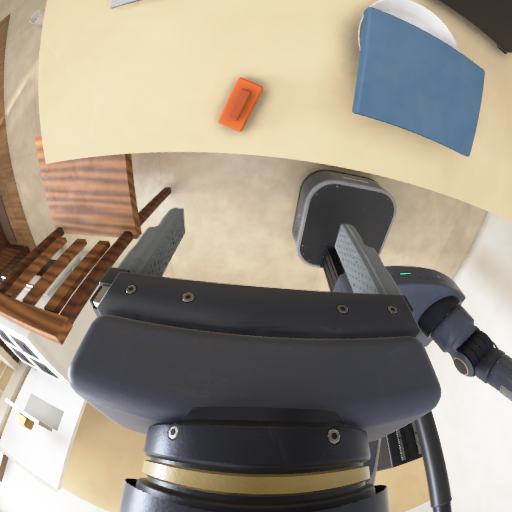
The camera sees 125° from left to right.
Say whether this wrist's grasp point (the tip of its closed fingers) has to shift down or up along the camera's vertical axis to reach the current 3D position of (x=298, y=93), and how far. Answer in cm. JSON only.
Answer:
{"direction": "up", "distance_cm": 25.9}

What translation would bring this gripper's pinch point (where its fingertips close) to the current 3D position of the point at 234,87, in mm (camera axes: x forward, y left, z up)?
(150, 39, 255)

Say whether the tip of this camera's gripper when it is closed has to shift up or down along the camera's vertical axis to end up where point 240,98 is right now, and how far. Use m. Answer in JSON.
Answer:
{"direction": "up", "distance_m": 0.231}

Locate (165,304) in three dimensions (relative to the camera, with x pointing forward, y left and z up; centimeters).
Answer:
(6.8, 2.8, -1.5)

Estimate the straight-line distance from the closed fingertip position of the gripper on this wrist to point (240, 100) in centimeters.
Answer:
27.7

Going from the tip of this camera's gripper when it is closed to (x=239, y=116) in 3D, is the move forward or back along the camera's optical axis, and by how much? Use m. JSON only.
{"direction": "forward", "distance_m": 0.173}

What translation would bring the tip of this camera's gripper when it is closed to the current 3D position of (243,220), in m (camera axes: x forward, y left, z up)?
(1.177, 0.077, 0.185)

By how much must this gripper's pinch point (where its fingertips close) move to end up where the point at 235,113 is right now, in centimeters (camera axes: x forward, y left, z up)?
(16.8, 3.8, 21.0)

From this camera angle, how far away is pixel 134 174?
1.173 meters

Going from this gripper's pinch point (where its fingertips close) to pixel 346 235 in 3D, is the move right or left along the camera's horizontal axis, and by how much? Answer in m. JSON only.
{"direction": "right", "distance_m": 0.056}

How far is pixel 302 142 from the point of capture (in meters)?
0.383

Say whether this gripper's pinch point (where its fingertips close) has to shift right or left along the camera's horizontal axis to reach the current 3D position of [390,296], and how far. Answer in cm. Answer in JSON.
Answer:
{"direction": "right", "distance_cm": 4.7}

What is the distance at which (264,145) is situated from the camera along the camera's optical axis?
0.390 metres

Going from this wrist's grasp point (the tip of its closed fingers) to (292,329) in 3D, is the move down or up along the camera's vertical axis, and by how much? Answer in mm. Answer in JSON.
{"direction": "down", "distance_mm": 42}

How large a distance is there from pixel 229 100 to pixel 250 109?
0.038 metres

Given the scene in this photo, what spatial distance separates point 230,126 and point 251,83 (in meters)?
0.083

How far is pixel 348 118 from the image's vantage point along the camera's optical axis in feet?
1.148

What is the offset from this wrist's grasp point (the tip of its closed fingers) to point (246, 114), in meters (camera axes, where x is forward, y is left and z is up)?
(0.177, 0.020, 0.214)

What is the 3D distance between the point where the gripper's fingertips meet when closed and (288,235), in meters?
1.245

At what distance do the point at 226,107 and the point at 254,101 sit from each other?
4.7 cm
